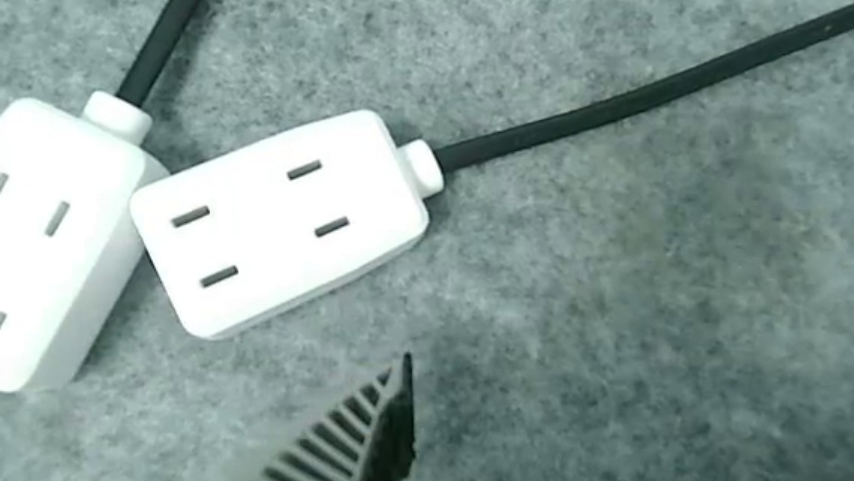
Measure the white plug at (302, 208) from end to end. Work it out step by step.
True size ~ 5.7 cm
Edges: (159, 273), (432, 151)
Size in the image = sqrt((432 - 159)**2 + (273 - 151)**2) = 299 px
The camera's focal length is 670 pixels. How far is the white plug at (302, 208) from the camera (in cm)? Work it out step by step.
Depth = focal length * true size / size in the image = 670 * 5.7 / 299 = 12.8 cm
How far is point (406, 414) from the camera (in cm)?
11.2
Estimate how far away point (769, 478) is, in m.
0.152
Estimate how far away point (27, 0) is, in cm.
14.4
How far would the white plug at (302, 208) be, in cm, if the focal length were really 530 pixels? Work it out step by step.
Depth = focal length * true size / size in the image = 530 * 5.7 / 299 = 10.1 cm
